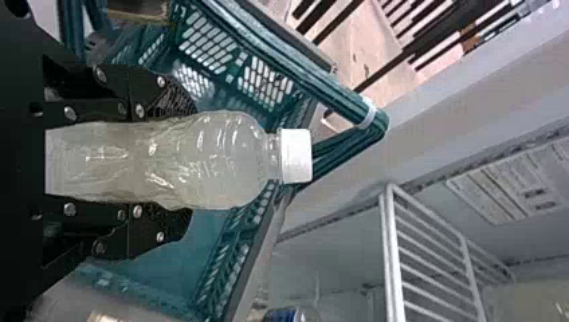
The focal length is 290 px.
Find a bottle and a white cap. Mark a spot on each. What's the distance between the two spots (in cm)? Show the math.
Bottle: at (196, 161), depth ≈ 14.3 cm
White cap: at (295, 140), depth ≈ 16.3 cm
Difference in the image plane ≈ 5.1 cm
Depth difference = 16.3 − 14.3 = 2.0 cm
Total distance = √(difference in the image plane² + depth difference²) = √(5.1² + 2.0²) = 5.5 cm
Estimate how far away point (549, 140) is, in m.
0.257
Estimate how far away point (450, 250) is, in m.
0.395
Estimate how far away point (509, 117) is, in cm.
24.5
